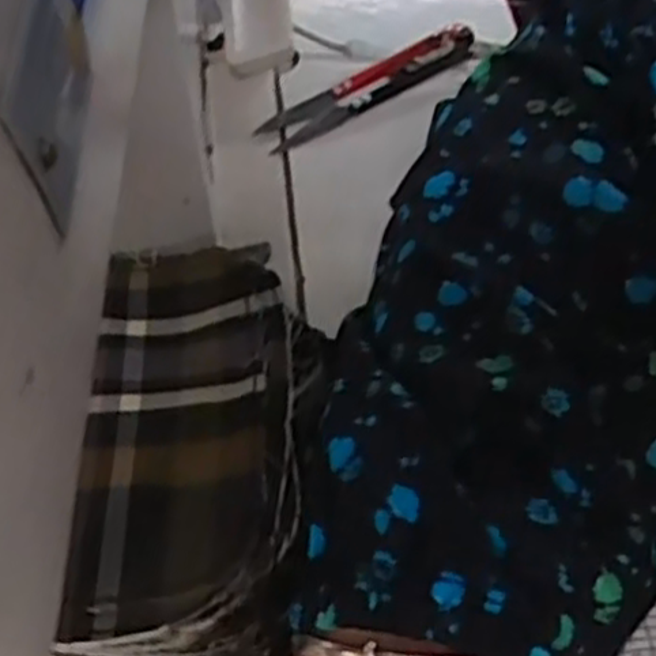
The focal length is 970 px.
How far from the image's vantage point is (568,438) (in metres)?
0.265

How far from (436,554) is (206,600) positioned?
64mm

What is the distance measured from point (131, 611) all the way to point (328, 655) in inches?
2.22

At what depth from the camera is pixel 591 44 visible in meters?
0.309

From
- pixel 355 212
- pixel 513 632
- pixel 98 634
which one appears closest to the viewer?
pixel 513 632

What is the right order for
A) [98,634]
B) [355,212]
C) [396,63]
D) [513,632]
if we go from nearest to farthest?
[513,632] < [98,634] < [355,212] < [396,63]

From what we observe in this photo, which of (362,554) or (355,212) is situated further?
(355,212)

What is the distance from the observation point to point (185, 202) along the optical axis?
13.18 inches

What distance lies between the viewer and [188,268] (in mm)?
325

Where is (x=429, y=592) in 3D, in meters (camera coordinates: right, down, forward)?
(0.024, 0.063, 0.231)

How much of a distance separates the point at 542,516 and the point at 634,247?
0.089 meters

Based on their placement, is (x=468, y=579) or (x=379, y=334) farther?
(x=379, y=334)

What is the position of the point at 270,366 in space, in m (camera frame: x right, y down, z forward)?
(-0.018, 0.012, 0.300)

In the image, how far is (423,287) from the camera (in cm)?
28.8

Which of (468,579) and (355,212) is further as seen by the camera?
(355,212)

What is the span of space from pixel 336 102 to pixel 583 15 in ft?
0.445

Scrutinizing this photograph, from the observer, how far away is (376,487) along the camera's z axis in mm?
246

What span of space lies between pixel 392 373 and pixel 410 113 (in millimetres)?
191

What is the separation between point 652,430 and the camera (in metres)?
0.288

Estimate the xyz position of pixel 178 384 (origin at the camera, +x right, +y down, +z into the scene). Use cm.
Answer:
(-4.7, 1.8, 30.5)

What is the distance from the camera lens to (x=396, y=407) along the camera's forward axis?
0.840ft

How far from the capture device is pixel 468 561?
23.5cm

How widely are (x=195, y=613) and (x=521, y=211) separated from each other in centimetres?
14.6
